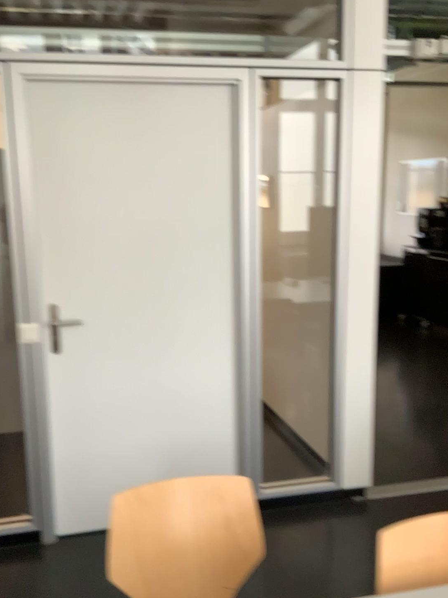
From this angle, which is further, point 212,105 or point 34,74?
point 212,105

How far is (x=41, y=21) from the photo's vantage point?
10.4 feet

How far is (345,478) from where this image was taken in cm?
362

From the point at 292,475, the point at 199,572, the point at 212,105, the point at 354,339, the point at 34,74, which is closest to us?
the point at 199,572

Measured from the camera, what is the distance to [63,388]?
3.05 metres

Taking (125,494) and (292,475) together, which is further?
(292,475)

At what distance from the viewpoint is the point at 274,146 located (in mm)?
4394

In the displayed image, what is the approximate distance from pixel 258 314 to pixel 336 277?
1.15 meters

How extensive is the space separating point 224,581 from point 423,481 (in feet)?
7.19

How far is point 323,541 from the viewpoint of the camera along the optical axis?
311 centimetres

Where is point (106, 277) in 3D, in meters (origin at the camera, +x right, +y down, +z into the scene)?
(-0.53, -0.10, 3.04)

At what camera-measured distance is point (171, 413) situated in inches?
126

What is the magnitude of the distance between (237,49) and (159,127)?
780 millimetres

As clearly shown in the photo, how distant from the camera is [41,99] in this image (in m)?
2.83

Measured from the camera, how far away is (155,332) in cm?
313

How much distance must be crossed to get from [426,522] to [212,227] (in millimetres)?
1806

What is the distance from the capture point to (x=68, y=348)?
9.99ft

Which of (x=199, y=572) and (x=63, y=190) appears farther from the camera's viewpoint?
(x=63, y=190)

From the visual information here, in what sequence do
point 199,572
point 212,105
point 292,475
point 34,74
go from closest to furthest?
point 199,572, point 34,74, point 212,105, point 292,475

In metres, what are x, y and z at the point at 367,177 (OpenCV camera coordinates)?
(0.70, -0.59, 3.28)

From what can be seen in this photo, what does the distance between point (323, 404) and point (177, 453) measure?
105 centimetres

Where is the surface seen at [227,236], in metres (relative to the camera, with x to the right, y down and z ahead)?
(0.02, -0.29, 3.14)

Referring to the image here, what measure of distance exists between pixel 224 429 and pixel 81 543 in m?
0.86
